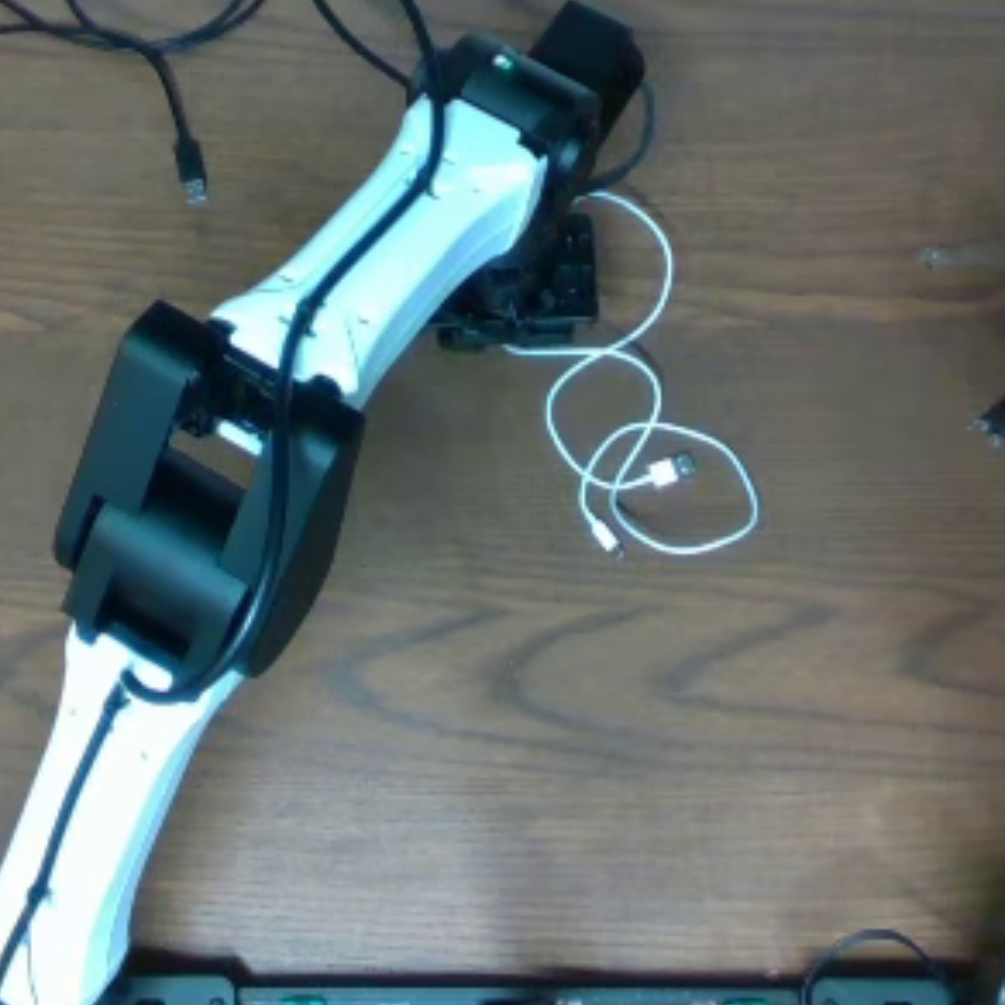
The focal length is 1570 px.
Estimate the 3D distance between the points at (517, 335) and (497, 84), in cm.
20.1
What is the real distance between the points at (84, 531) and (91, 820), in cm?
12.5
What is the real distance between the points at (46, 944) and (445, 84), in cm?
40.1
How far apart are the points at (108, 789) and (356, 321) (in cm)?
21.2
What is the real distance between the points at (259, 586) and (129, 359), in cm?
9.3
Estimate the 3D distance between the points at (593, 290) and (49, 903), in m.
0.42
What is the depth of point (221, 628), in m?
0.57
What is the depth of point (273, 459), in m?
0.55
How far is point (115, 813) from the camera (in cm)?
62.8
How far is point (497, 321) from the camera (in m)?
0.85
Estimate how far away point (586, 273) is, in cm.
85.1
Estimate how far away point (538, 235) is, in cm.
76.9
